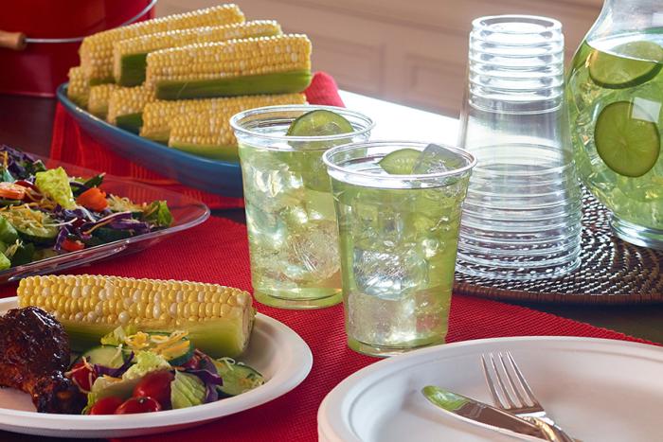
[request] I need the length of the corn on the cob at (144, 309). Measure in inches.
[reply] roughly 5.7 in
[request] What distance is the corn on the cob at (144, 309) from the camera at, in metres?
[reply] roughly 0.981 m
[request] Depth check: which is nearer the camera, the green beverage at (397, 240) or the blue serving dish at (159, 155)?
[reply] the green beverage
